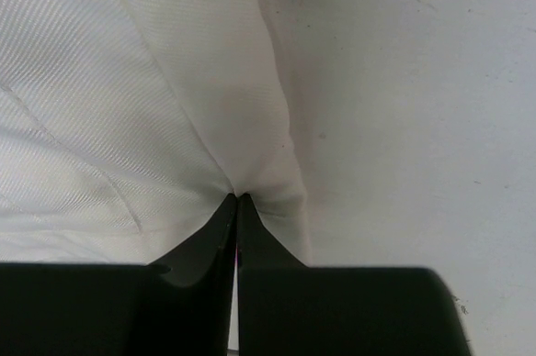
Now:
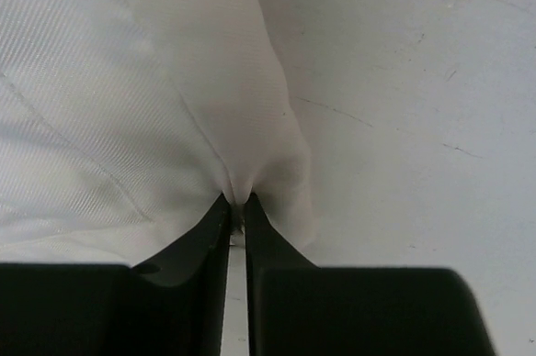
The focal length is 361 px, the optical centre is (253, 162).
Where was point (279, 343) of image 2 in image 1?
on the gripper
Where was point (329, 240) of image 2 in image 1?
[377, 176]
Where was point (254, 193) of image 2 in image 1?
moved
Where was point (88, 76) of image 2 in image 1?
out of view
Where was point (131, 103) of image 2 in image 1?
out of view
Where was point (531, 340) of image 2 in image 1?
out of view
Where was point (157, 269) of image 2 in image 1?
on the gripper
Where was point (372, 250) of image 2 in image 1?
[430, 187]
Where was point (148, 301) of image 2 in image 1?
on the gripper
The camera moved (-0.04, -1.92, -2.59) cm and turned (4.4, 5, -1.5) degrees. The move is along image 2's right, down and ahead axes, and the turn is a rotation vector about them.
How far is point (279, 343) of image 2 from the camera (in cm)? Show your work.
Same point in image 1: it moves with the camera, so can't triangulate
Depth by eye ≈ 3.0 cm
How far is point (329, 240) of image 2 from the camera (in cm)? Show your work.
Same point in image 1: (377, 176)
Lens distortion: small
Without the rotation = (377, 176) rotated by (-4.4, -5, 1.5) degrees = (343, 206)
Disparity in y = 206 - 240 = -34 px
Pixels from centre = 206 - 162 = 44 px
Depth = (focal length · move down - pixels from centre · move ahead) / disparity = (361 · (-1.92) - 44 · (-2.59)) / (-34) = (-693.12 - (-113.96)) / (-34) = -579.16 / (-34) = 17.0 cm
